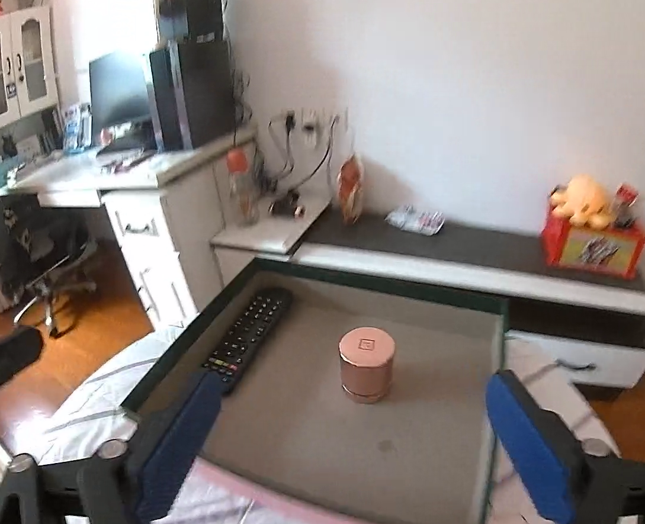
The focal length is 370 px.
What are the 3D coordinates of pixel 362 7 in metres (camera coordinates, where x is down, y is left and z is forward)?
(-0.836, -0.112, 0.984)

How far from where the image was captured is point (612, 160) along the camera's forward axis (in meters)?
0.912

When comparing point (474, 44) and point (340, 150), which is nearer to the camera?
point (474, 44)

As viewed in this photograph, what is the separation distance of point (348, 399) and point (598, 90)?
1.203 m

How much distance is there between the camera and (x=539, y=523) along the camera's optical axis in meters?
0.181

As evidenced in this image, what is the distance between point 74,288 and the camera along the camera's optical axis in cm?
171.4

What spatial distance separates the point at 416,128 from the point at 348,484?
113.5 cm

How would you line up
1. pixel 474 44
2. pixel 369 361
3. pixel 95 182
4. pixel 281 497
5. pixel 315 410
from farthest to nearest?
1. pixel 95 182
2. pixel 474 44
3. pixel 315 410
4. pixel 369 361
5. pixel 281 497

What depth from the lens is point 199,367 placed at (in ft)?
1.109

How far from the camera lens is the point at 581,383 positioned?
3.103 feet

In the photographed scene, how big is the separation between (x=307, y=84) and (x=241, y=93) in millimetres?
278

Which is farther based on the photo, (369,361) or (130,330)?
(130,330)

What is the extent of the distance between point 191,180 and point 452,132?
854mm

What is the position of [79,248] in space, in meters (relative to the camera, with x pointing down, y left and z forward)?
(-0.079, 1.267, 1.593)

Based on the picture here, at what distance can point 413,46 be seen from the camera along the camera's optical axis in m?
1.000

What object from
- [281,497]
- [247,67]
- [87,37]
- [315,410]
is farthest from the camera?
[87,37]

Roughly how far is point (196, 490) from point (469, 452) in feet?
0.730

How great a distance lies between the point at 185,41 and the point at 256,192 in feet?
1.972

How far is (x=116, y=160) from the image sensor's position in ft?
3.911

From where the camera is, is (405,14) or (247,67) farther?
(247,67)

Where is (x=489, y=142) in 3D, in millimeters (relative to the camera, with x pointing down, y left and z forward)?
(-401, -545, 1075)

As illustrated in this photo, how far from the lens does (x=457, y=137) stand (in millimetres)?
1109

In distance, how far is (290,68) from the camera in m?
1.180
